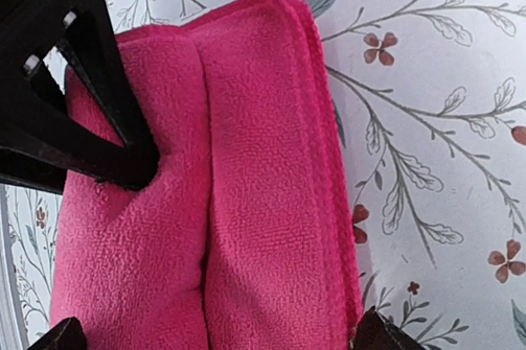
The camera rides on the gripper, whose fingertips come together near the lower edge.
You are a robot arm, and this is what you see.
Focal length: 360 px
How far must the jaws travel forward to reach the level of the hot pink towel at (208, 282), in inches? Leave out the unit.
1.2
